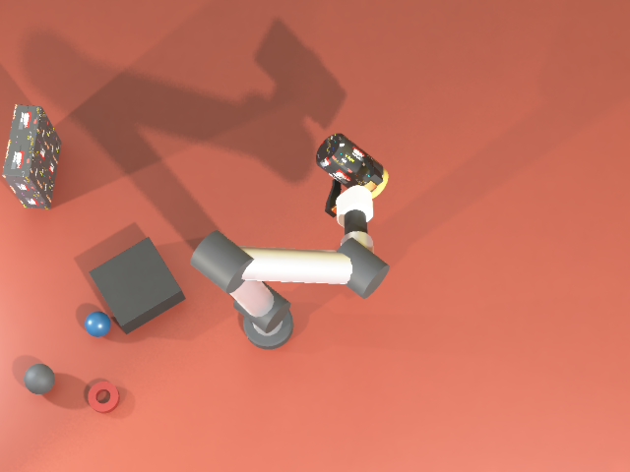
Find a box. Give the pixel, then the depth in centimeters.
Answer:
(137, 285), 362.3 centimeters

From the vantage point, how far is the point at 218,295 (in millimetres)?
3675

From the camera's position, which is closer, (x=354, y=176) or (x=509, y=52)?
(x=354, y=176)

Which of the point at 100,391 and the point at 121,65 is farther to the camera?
the point at 121,65

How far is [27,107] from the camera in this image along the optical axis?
3.626 meters

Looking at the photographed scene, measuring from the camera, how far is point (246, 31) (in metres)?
3.878

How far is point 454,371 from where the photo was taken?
358.3cm

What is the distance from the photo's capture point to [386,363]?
3.599 metres

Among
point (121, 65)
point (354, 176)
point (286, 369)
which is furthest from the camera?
point (121, 65)

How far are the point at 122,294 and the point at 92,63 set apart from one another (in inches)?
23.50

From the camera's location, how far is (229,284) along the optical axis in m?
3.060

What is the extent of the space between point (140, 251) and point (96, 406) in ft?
1.147

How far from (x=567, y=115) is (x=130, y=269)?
1.035 metres

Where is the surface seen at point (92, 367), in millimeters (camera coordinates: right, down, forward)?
(-486, 286, 3641)

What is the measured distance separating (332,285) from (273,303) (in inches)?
9.93

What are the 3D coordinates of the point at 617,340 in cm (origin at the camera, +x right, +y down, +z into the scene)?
(64.8, 22.4, 358.0)

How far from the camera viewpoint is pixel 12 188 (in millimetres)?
3657

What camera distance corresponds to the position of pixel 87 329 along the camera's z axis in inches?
142.83
